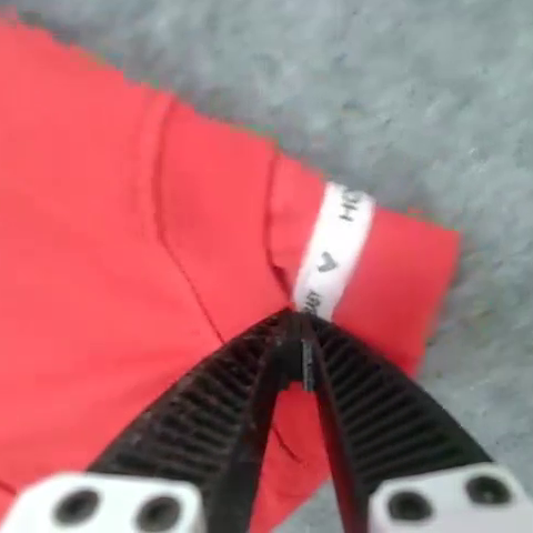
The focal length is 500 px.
Figure out the length of the little label at <333, 251>. Round it.
Answer:
3 centimeters
Give your best guess for how wide the little label at <333, 251> is. Round it.
Answer:
1 centimeter
In this picture, how far from the camera is the little label at <333, 251>? Round it.
Answer:
12 centimeters
